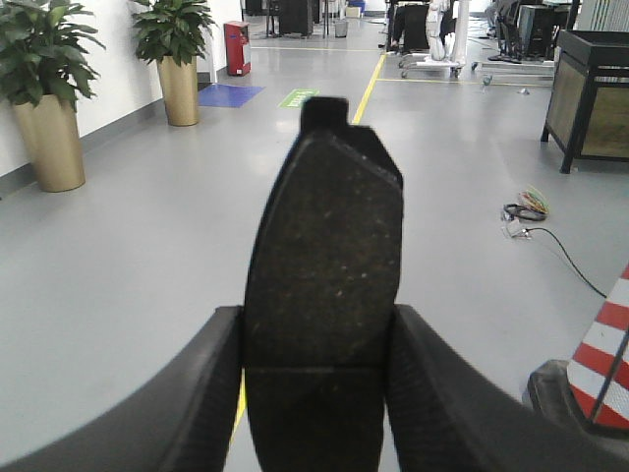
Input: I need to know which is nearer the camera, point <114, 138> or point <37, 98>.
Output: point <37, 98>
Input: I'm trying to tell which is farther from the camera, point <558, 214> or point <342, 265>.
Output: point <558, 214>
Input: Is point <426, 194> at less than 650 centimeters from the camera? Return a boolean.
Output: True
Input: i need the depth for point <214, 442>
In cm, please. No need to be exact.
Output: 9
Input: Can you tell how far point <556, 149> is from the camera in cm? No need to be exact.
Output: 338
